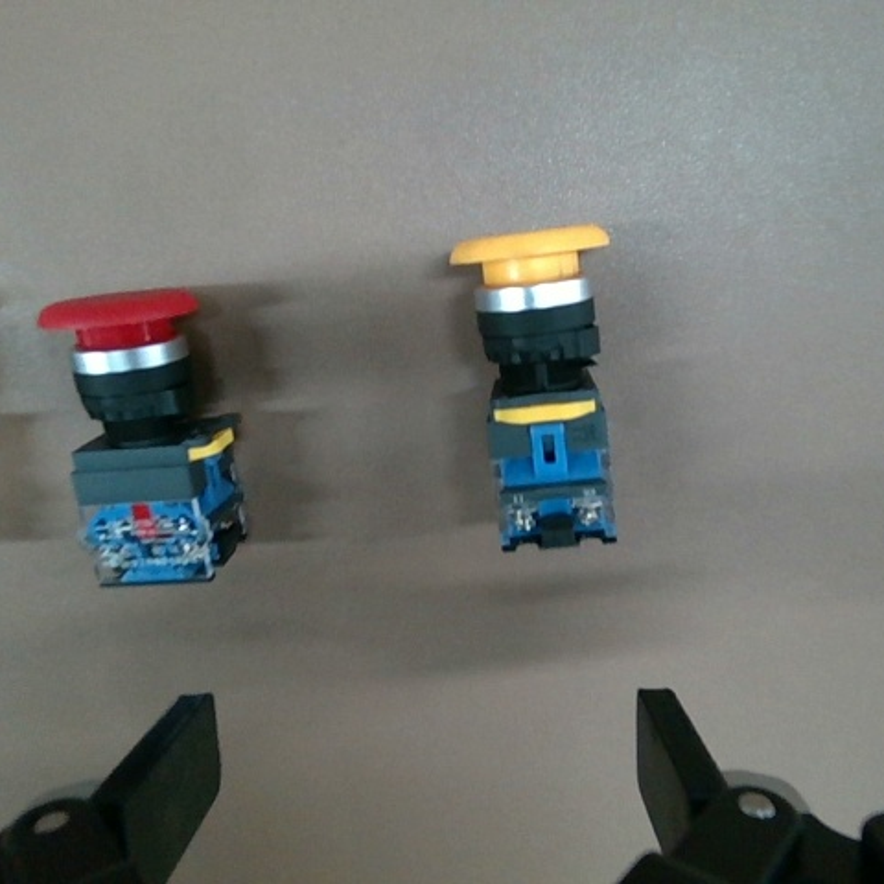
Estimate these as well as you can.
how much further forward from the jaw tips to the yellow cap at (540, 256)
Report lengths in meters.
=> 0.018 meters
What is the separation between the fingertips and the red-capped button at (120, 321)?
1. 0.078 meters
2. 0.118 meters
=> 2.
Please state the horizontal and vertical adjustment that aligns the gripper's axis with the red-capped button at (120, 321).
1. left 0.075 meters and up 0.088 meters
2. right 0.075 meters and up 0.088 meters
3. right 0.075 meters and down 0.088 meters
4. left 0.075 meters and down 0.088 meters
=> 1.
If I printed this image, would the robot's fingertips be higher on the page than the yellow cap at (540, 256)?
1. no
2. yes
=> 1.
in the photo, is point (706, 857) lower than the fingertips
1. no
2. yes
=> 2.
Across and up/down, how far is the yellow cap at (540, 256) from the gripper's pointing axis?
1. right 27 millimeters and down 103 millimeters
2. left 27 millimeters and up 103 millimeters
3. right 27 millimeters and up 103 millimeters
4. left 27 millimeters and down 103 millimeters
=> 3.
